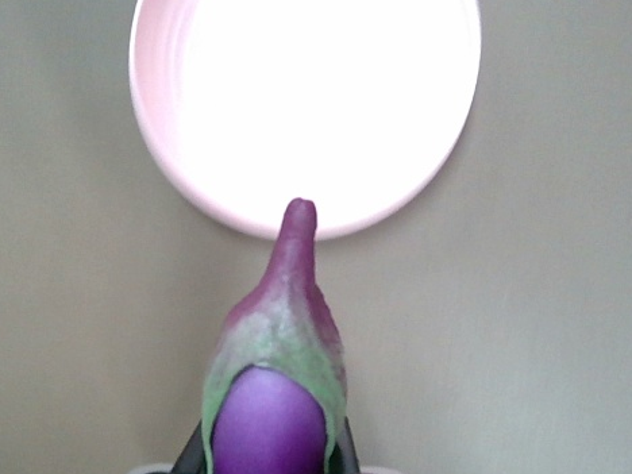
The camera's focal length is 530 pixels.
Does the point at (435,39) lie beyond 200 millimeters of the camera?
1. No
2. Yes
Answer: 2
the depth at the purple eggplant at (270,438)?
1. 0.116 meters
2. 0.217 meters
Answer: 1
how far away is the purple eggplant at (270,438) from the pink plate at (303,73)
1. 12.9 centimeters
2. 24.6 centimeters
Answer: 2
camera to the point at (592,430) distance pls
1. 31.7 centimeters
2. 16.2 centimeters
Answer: 1
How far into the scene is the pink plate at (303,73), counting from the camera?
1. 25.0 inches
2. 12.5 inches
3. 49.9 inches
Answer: 2
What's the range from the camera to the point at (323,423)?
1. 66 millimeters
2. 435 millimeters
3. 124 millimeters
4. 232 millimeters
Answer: 3
